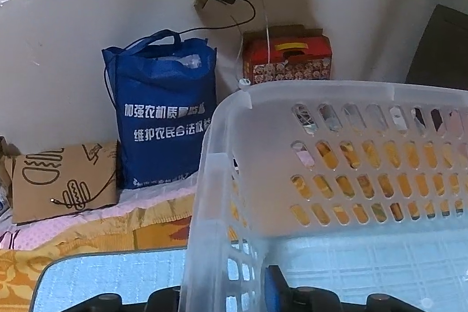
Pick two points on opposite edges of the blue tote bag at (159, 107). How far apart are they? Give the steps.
Real size ≈ 23.4 cm
Endpoints: (116, 114), (216, 98)
Size in pixels = √((216 − 116)² + (114 − 98)²) = 101 px
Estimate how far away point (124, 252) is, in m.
0.261
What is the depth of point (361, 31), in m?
0.919
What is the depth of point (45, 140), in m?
0.775
